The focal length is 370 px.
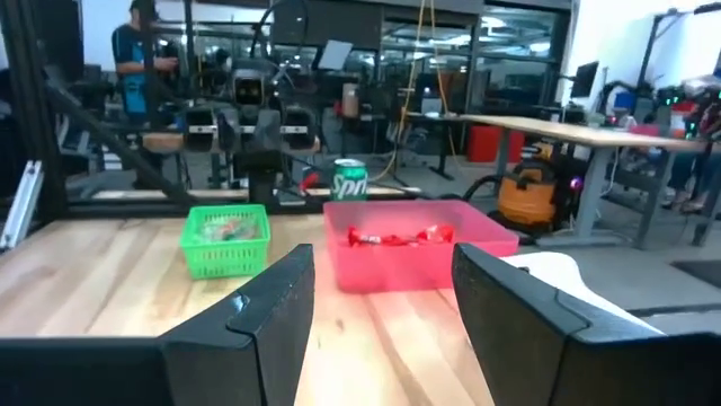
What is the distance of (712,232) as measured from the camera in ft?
10.400

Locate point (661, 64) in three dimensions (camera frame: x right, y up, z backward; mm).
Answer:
(3163, 1412, -3776)

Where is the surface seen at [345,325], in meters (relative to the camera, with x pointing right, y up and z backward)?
(-0.015, -0.138, -0.405)

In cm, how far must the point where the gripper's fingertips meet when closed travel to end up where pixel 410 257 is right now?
36.0

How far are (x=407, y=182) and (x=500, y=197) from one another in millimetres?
1283

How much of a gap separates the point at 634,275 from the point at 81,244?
9.539 feet

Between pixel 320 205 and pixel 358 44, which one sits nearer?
pixel 320 205

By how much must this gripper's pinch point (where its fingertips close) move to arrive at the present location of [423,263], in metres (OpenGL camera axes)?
(0.072, -0.062, -0.360)

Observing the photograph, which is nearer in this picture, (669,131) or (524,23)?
(669,131)

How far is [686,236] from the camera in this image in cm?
309.1

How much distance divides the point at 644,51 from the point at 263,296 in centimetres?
516.2

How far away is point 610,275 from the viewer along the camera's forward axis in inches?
92.76

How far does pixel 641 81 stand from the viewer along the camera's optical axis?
388.0 cm

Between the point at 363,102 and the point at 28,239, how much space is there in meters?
3.679

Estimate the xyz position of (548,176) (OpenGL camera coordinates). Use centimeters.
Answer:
(154.8, 19.6, -297.8)

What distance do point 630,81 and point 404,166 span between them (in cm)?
265.3

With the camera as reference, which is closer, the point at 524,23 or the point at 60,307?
the point at 60,307

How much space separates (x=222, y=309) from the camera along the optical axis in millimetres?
66

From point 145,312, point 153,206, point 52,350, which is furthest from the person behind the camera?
point 153,206

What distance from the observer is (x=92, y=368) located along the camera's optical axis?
3.3 centimetres

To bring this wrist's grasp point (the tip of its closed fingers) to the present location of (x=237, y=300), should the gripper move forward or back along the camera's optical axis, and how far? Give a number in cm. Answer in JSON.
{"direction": "back", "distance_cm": 4.0}

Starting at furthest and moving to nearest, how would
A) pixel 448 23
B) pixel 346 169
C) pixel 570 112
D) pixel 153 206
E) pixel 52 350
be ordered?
pixel 448 23
pixel 570 112
pixel 153 206
pixel 346 169
pixel 52 350

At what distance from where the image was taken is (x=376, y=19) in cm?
403.3

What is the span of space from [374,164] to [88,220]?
3.996 metres

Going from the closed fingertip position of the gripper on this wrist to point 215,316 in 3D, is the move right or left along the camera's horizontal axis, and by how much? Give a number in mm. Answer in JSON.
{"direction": "left", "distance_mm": 35}

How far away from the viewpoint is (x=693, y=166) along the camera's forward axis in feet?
10.229

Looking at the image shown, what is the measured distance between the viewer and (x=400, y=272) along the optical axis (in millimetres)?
467
